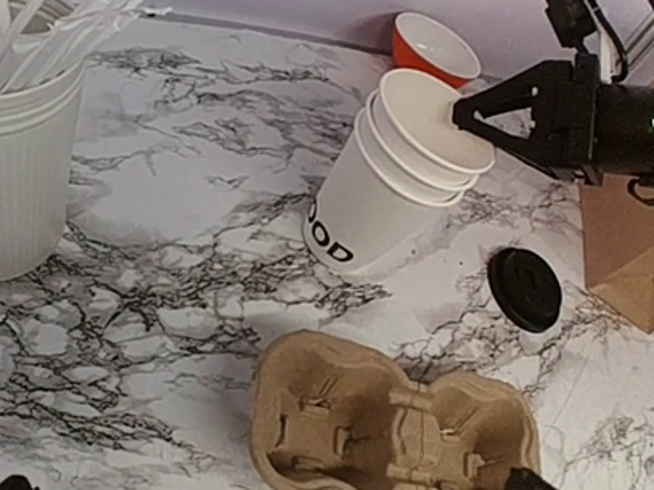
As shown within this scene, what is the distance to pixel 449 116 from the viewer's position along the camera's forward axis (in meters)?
0.353

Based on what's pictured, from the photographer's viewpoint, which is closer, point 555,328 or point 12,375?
point 12,375

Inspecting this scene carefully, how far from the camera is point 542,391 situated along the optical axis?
0.446 m

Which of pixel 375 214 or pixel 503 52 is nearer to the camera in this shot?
pixel 375 214

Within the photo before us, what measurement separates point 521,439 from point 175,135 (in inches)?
13.91

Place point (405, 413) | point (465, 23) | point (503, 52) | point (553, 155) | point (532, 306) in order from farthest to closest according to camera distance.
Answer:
point (503, 52), point (465, 23), point (532, 306), point (405, 413), point (553, 155)

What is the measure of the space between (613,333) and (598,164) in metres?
0.321

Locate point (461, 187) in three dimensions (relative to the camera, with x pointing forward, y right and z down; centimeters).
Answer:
(33.2, 8.5, -3.5)

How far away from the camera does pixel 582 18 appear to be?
303 millimetres

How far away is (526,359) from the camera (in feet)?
1.503

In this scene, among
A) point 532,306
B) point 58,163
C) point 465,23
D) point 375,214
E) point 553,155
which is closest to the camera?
point 58,163

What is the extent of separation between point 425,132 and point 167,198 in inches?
7.49

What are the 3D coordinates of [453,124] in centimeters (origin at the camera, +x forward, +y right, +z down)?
(35.0, 8.6, -7.9)

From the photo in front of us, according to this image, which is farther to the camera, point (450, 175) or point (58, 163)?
point (450, 175)

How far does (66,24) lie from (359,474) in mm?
287

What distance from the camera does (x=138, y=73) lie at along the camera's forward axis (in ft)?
1.458

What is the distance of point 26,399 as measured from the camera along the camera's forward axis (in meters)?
0.266

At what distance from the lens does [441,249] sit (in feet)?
1.592

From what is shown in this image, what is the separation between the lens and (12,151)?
0.707ft

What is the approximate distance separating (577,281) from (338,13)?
1.356ft

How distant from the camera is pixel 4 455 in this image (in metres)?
0.243

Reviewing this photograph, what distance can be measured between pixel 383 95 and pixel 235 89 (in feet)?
0.691

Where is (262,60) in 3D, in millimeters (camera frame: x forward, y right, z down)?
(530, -63, -189)
